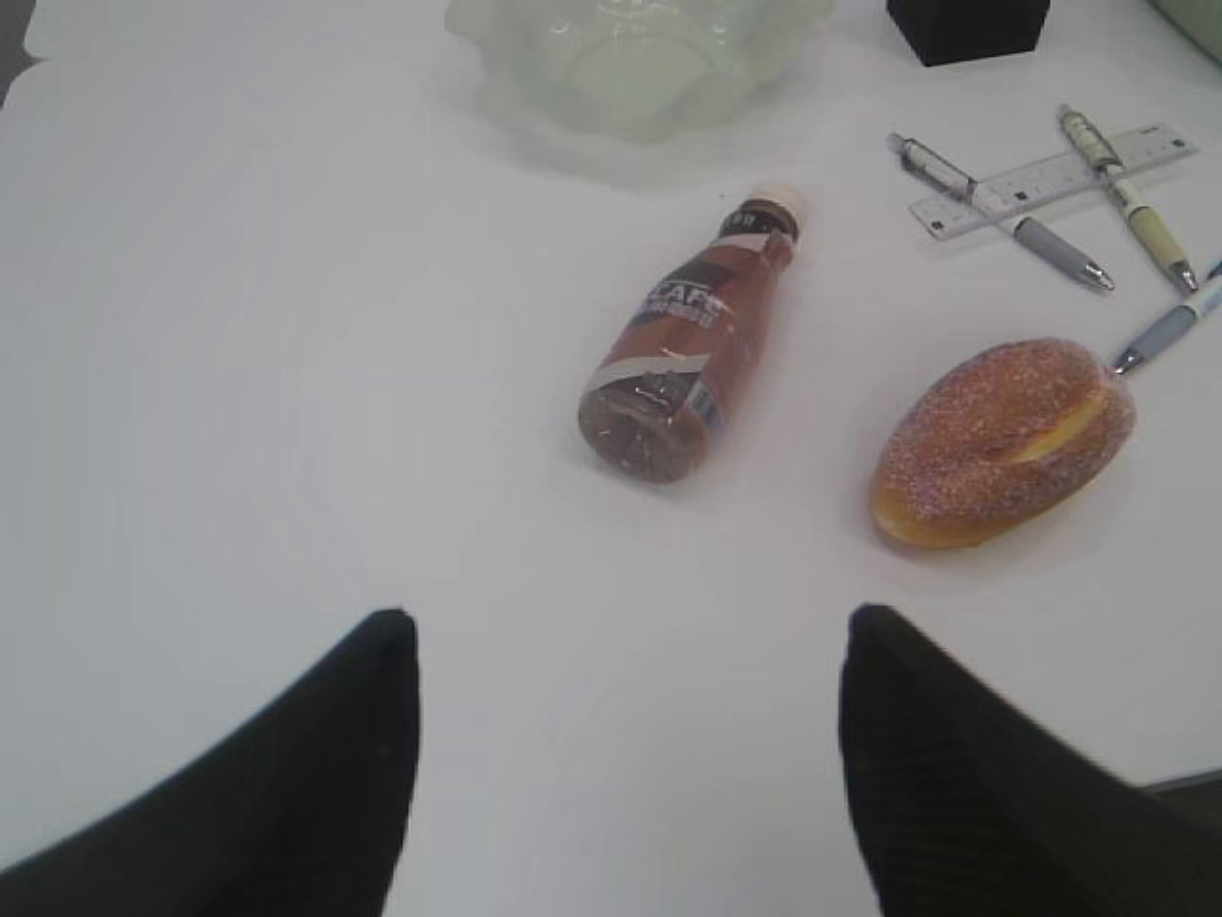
Q: How wide should I open the fingers to get around the coffee at (x=686, y=365), in millimeters? Reply in plain English.
A: The coffee at (x=686, y=365) has a width of 57 millimeters.
Q: Give the depth of the bread at (x=997, y=442) relative to the camera. Give it in millimeters. Reply in plain English.
A: The estimated depth of the bread at (x=997, y=442) from the camera is 349 millimeters.
Q: Can you estimate how far the coffee at (x=686, y=365) is from the bread at (x=997, y=442), in millimeters? Reply in plain English.
A: As the crow flies, the bread at (x=997, y=442) to the coffee at (x=686, y=365) is 120 millimeters.
